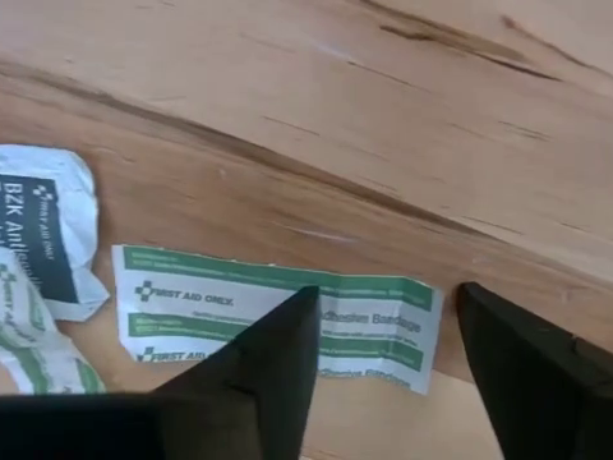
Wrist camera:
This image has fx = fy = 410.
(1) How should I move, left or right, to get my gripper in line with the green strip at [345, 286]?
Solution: left
